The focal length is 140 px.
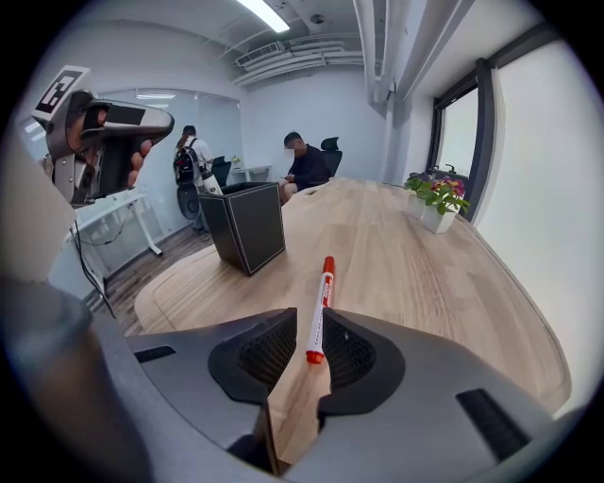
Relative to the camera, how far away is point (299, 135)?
4.508 ft

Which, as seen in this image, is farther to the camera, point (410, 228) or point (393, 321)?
point (410, 228)

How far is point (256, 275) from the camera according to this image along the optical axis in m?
0.198

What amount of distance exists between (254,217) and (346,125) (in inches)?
112.49

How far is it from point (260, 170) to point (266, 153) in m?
0.409

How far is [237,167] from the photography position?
2781mm

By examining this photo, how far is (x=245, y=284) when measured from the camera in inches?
7.20

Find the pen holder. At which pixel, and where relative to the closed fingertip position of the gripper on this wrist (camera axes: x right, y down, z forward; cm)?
[247, 227], offset (-7.0, -6.9, 6.2)

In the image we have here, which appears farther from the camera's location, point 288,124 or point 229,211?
point 288,124

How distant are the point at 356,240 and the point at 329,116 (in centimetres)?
288.1

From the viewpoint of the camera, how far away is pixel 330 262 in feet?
0.665

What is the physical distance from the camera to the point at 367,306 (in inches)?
6.04

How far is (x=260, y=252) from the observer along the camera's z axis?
20.0cm

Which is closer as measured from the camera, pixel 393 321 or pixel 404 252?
pixel 393 321

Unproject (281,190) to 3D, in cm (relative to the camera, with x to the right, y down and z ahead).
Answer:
(-33.1, -60.6, 164.5)

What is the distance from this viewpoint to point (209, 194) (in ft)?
0.499

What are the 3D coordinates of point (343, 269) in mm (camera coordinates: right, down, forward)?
(51, 44, 209)

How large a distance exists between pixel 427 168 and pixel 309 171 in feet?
4.438

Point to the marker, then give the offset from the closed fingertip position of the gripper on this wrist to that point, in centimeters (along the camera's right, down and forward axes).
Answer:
(321, 297), offset (2.0, 1.1, 4.6)
